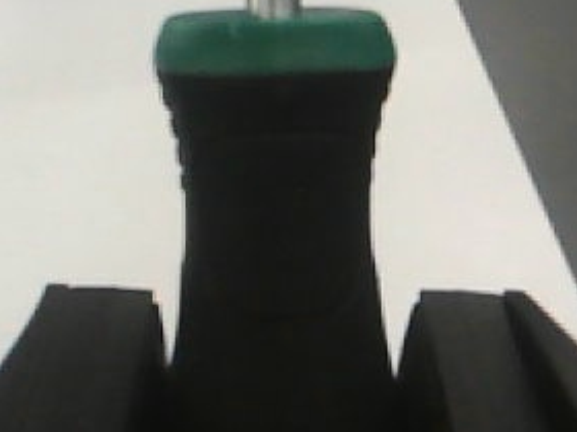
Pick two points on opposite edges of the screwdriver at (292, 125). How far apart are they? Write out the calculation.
True size ≈ 2.0 cm
Edges: (174, 125), (378, 125)
Size in pixels = 378 − 174 = 204 px
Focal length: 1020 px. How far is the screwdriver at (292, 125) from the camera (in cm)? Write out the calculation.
Distance from the camera = focal length × true size ÷ size in pixels = 1020 × 2.0 ÷ 204 = 10.0 cm
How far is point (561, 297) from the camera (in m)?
0.51
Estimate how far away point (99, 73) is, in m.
0.70
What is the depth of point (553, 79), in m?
1.82
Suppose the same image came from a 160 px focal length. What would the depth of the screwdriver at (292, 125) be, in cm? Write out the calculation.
Distance from the camera = focal length × true size ÷ size in pixels = 160 × 2.0 ÷ 204 = 1.6 cm
